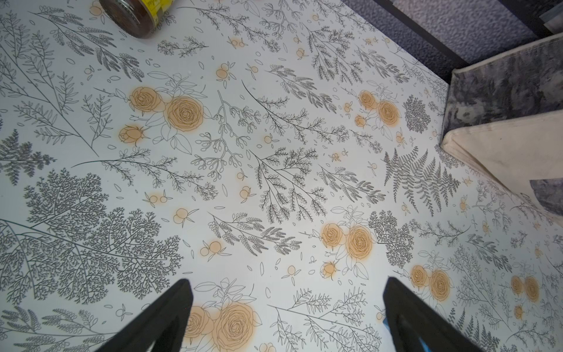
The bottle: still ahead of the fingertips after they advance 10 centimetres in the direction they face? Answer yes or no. Yes.
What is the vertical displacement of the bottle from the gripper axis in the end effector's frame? Up by 13.1 centimetres.
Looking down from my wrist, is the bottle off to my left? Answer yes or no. Yes.
